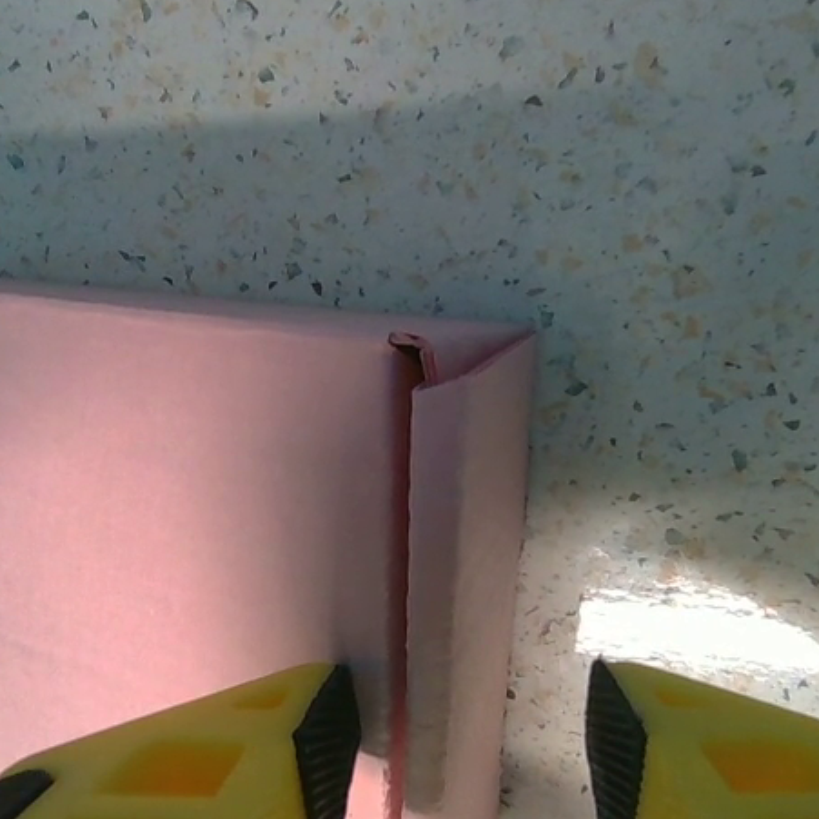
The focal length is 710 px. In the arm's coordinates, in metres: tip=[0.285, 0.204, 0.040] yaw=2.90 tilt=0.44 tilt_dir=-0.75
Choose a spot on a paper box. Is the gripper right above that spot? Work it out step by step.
Paper box: pixel (151, 503)
Where the gripper would land: (469, 698)
Offset right in the image ≈ -0.043 m
Offset up in the image ≈ 0.024 m
Image right, in the arm's axes = (cos(yaw), sin(yaw)) = (cos(2.90), sin(2.90)) = (-0.971, 0.239)
Image up, in the arm's axes = (-sin(yaw), cos(yaw)) = (-0.239, -0.971)
Move = offset right × image right + offset up × image up = -0.043 × (-0.971, 0.239) + 0.024 × (-0.239, -0.971) = (0.036, -0.034) m
Target = tip + move = (0.285, 0.204) + (0.036, -0.034) = (0.321, 0.170) m
Length of the move = √(0.036² + (-0.034)²) = 0.050 m
Lined up (within 0.02 m)? 0.050 ≥ 0.02, so no
